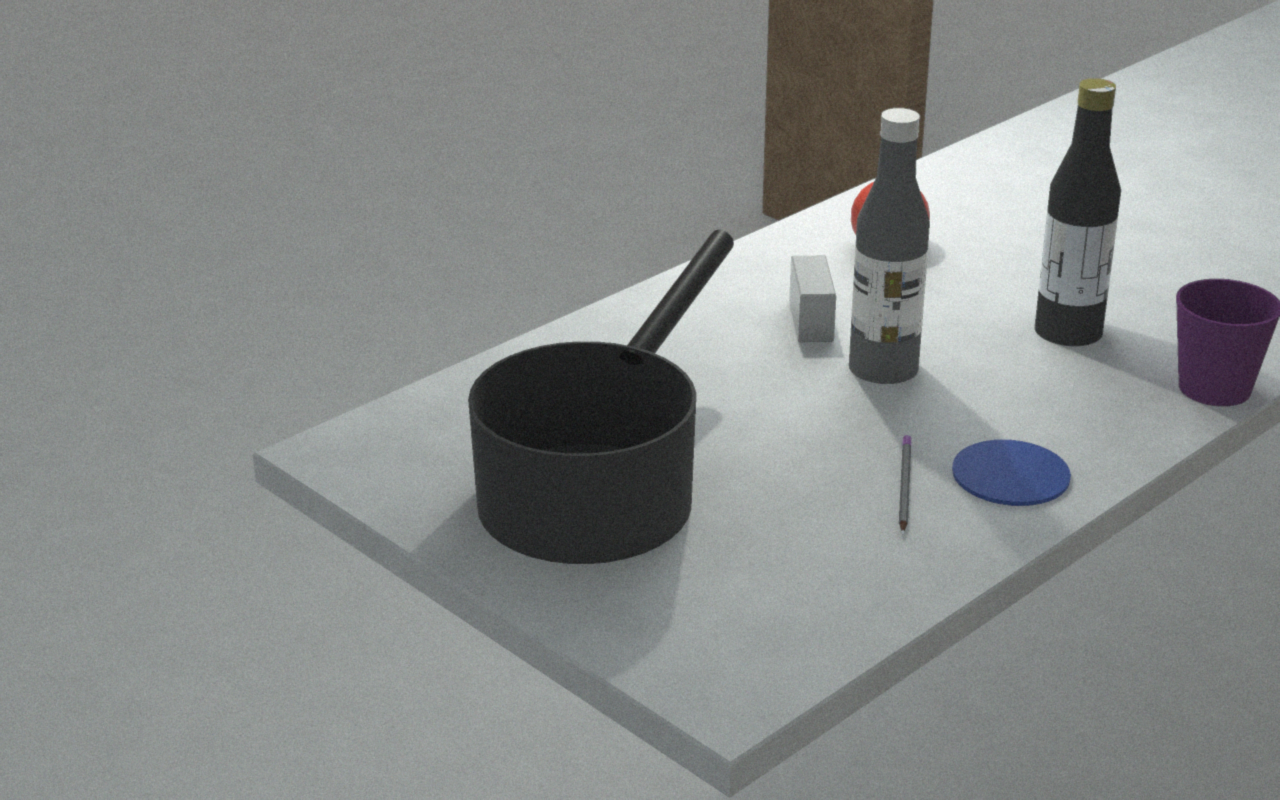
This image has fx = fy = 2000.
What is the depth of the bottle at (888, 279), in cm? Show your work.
Actual size ≈ 23.7 cm
Edge pixels: (881, 383), (901, 108)
Size in the image = √((901 − 881)² + (383 − 108)²) = 276 px
Depth = focal length × actual size / size in the image = 2000 × 23.7 / 276 = 171.7 cm
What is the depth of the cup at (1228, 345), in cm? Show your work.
Actual size ≈ 10.9 cm
Edge pixels: (1228, 279), (1228, 405)
Size in the image = 405 − 279 = 126 px
Depth = focal length × actual size / size in the image = 2000 × 10.9 / 126 = 173.0 cm
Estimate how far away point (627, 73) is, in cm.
418.2
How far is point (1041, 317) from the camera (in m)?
1.761
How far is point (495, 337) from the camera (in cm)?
318.5
